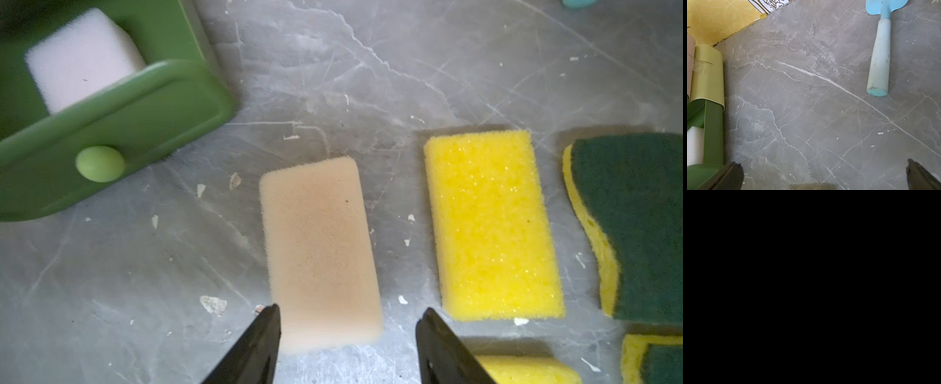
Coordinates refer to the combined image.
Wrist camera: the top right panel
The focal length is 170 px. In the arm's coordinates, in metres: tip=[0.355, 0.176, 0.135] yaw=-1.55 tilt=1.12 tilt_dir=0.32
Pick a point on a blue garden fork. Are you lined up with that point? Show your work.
Blue garden fork: at (884, 25)
Where the gripper would land if lowered vertically: (881, 181)
Gap right in the image: about 0.046 m
Gap up in the image: about 0.176 m
Image right, in the arm's axes = (cos(yaw), sin(yaw)) = (cos(-1.55), sin(-1.55)) = (0.021, -1.000)
Image up, in the arm's axes = (-sin(yaw), cos(yaw)) = (1.000, 0.021)
Move = gap right * image right + gap up * image up = 0.046 * (0.021, -1.000) + 0.176 * (1.000, 0.021) = (0.177, -0.042) m
Goal = tip + move = (0.355, 0.176) + (0.177, -0.042) = (0.532, 0.134) m
Distance to move = sqrt(0.177^2 + (-0.042)^2) = 0.182 m
Lined up (within 0.02 m)? 0.182 >= 0.02, so no
